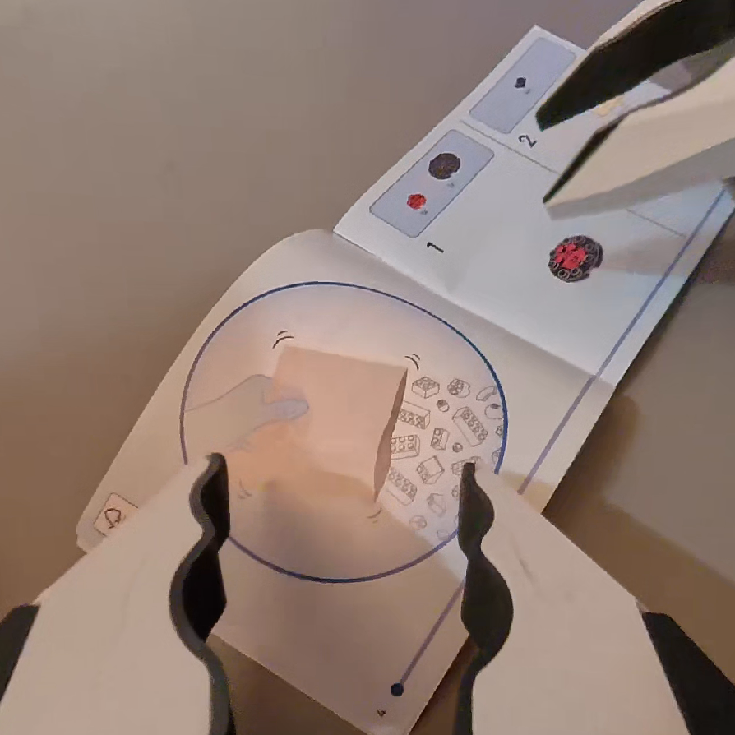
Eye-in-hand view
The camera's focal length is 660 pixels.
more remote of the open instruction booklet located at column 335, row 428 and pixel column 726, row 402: pixel column 726, row 402
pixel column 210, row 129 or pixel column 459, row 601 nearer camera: pixel column 459, row 601
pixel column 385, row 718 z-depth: 14.9 centimetres
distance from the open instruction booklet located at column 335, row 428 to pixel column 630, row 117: 10.3 centimetres
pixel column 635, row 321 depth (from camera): 22.0 centimetres
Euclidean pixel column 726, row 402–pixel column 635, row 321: 3.7 centimetres
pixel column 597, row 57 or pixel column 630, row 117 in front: pixel column 630, row 117
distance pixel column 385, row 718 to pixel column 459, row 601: 3.5 centimetres
